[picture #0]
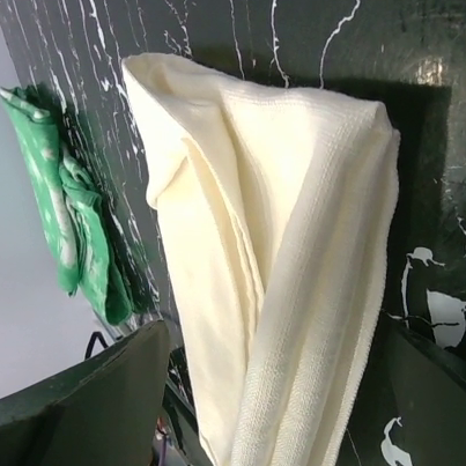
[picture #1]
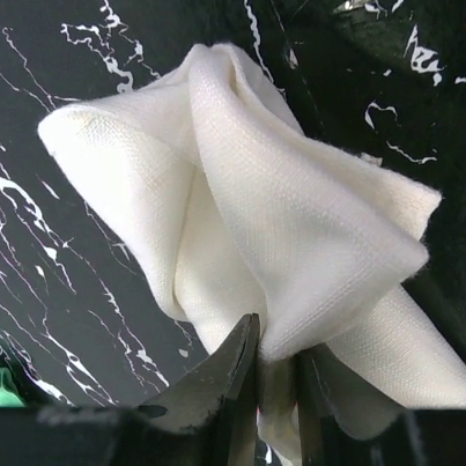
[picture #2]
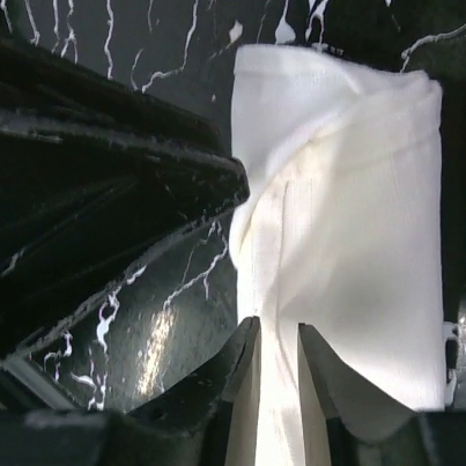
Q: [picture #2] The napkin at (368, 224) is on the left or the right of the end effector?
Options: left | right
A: right
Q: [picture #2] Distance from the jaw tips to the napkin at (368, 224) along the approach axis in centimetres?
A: 2.6 cm
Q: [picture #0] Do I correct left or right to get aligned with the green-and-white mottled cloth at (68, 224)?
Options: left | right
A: left
